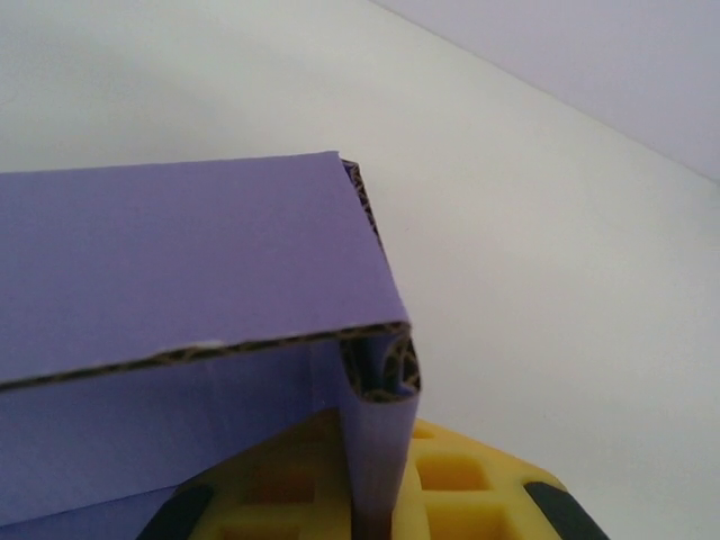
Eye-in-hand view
Is point column 491, row 366 at less than 6 in from the camera? (yes/no) No
Looking at this photo, what's the depth of point column 266, row 114 in inches? 12.3
Say the depth of point column 642, row 183. I need it in inches. 19.3
Is point column 675, row 250 or point column 259, row 72 the nearer one? point column 259, row 72
camera to point column 698, row 383 distance pls
I need it in inches. 15.7
